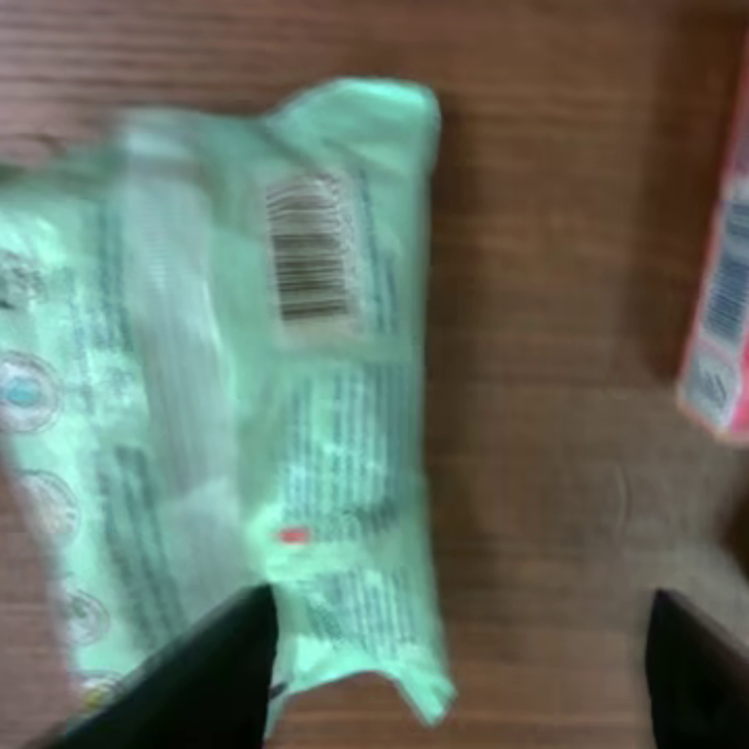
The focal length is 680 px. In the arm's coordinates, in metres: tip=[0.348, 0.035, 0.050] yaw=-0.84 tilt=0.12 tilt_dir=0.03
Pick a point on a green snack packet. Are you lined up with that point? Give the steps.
Green snack packet: pixel (182, 271)
Going straight down, the gripper lands at: (439, 438)
Offset right in the picture ≈ -0.038 m
Offset up in the picture ≈ 0.046 m
Picture right, in the arm's axes = (cos(yaw), sin(yaw)) = (cos(-0.84), sin(-0.84)) = (0.667, -0.745)
Picture up, in the arm's axes = (-sin(yaw), cos(yaw)) = (0.745, 0.667)
Move = offset right × picture right + offset up × picture up = -0.038 × (0.667, -0.745) + 0.046 × (0.745, 0.667) = (0.009, 0.059) m
New position = tip + move = (0.348, 0.035) + (0.009, 0.059) = (0.357, 0.094) m
Length of the move = √(0.009² + 0.059²) = 0.060 m
Lined up (within 0.02 m)? 0.060 ≥ 0.02, so no
